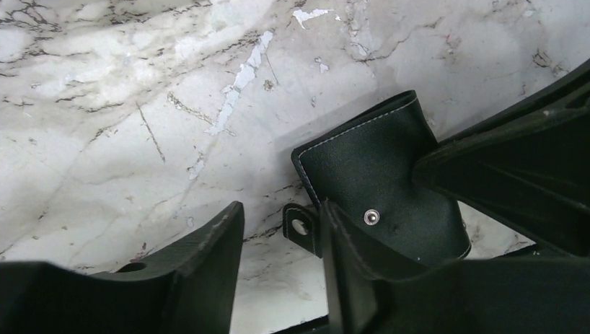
**Question:** the camera and the spot at (278, 166) more than 3 inches apart? Write 1 for yes and 0 for no.
**Answer:** 1

**Question:** Is the spot at (425, 228) less than 5.4 inches away from where the picture was taken? Write 1 for yes and 0 for no.
**Answer:** 0

**Question:** Of the two, the spot at (114, 110) and the spot at (187, 304), which one is farther back?
**Answer:** The spot at (114, 110) is the more distant one.

